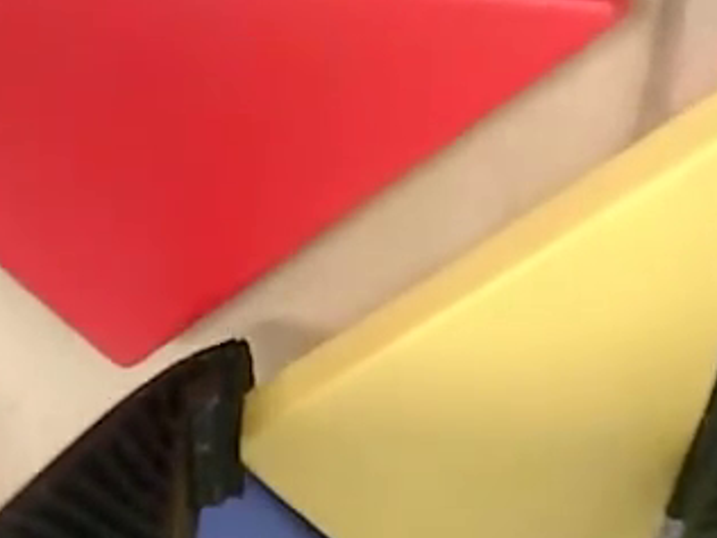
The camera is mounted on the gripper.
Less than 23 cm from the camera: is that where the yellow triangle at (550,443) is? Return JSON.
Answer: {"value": true}
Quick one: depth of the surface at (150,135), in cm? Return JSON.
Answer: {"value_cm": 10.2}
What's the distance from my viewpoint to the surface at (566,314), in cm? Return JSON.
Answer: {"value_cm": 10.0}
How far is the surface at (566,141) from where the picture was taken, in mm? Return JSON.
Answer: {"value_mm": 107}
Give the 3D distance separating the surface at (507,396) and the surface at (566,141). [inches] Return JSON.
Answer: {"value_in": 1.1}
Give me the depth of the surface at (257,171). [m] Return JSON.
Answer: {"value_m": 0.104}
